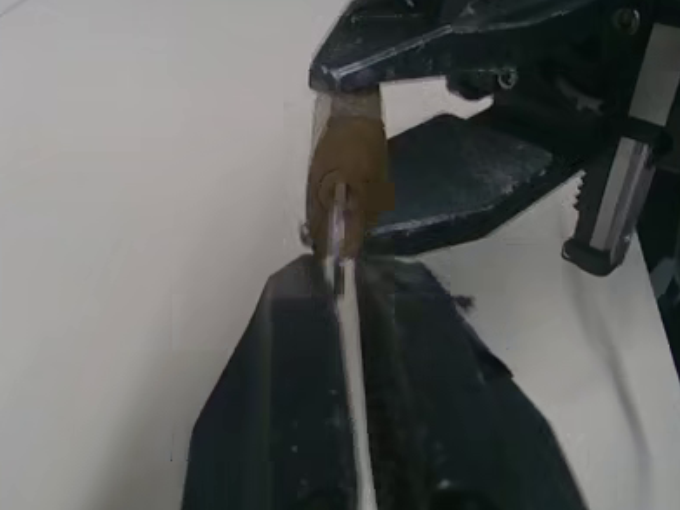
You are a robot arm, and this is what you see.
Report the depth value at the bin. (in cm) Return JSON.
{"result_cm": null}

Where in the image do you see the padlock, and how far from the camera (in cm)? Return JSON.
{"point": [348, 159], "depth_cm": 9.9}

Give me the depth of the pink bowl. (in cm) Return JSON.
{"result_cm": null}

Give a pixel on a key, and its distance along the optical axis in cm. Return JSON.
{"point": [336, 249], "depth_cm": 9.6}

